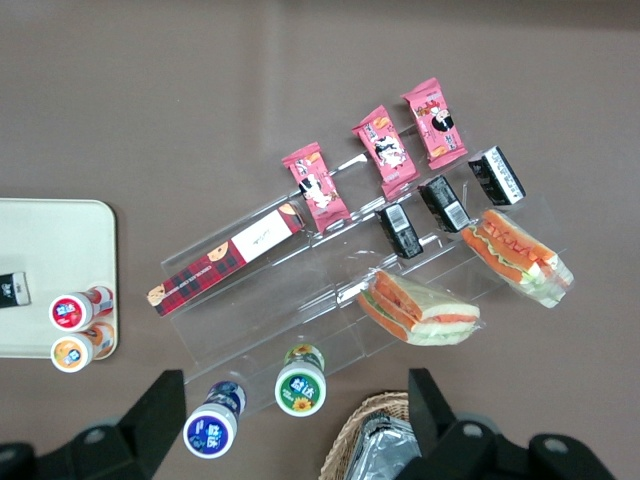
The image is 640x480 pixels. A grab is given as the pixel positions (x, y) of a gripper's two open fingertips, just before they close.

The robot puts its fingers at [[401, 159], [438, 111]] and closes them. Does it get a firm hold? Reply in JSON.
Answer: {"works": false, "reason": "finger_hits_object"}

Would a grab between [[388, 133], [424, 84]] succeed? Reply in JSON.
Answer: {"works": false, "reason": "finger_hits_object"}

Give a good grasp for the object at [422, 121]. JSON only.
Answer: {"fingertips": [[410, 151], [448, 103]]}

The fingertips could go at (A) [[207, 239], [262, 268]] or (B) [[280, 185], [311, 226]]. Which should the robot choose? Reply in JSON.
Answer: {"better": "A", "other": "off_balance"}

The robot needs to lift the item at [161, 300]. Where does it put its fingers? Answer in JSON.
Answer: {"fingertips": [[218, 239], [242, 275]]}

